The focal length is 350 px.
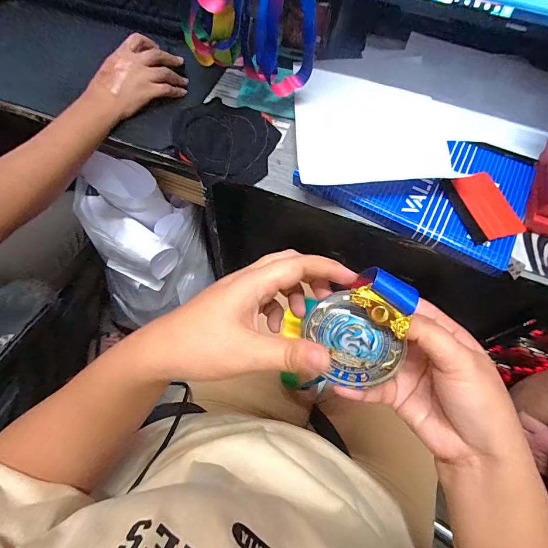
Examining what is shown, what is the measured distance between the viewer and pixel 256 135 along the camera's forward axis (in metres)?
0.511

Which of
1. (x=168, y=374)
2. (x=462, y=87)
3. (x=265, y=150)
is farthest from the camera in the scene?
(x=462, y=87)

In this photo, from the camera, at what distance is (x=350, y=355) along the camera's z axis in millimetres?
248

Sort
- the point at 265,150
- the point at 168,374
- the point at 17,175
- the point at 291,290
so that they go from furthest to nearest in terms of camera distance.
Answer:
the point at 265,150 > the point at 17,175 > the point at 291,290 > the point at 168,374

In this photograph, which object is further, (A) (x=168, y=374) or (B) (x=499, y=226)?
(B) (x=499, y=226)

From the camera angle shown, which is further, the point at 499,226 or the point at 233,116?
the point at 233,116

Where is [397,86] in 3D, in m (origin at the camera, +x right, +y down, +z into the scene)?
(0.206, -0.311, 0.587)

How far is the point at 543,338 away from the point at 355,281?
1.958 ft

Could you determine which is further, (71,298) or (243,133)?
(71,298)

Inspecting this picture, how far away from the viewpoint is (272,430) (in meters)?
0.407

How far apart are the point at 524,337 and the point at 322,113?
55.8 cm

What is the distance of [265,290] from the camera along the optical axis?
0.761 feet

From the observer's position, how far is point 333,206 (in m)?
0.479

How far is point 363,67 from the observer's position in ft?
1.935

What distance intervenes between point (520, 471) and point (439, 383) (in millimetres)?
68

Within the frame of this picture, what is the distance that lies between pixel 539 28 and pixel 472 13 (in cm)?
10.2

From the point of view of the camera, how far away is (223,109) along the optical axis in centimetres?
52.1

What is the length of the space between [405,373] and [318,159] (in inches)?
12.42

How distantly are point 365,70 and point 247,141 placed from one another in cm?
25.6

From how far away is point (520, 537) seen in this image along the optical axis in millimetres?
221

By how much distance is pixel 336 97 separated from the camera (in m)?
0.554

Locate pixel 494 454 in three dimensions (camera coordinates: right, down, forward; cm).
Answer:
(13.4, 11.0, 21.5)

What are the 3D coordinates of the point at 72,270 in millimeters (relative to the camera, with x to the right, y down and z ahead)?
(-400, -6, 701)
